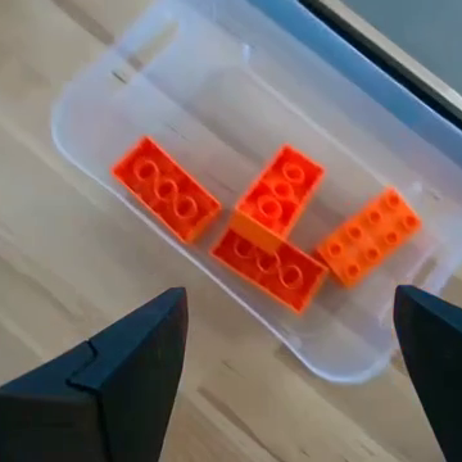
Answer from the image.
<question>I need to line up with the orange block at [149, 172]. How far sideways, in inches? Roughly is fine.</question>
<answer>left 3 in</answer>
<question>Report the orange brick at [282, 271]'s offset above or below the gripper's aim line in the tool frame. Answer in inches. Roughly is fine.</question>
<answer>down 2 in</answer>
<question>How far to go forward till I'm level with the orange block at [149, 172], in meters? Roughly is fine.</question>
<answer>about 0.16 m</answer>
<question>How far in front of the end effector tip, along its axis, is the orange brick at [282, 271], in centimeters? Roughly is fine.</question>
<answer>about 13 cm</answer>
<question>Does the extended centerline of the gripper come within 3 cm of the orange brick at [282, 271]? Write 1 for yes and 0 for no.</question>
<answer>0</answer>
